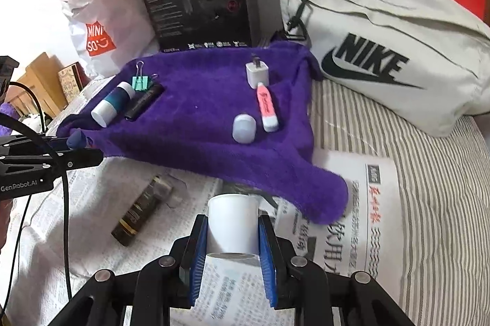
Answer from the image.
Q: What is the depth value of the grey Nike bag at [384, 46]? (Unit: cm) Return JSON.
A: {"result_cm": 16.6}
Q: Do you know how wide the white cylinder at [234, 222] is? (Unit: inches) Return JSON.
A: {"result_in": 1.0}
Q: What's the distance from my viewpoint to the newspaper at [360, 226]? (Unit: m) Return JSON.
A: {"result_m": 0.149}
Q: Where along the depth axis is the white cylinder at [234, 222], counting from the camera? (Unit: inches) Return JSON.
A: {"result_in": 4.0}
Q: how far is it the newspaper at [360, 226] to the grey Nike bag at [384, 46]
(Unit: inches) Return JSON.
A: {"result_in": 7.8}
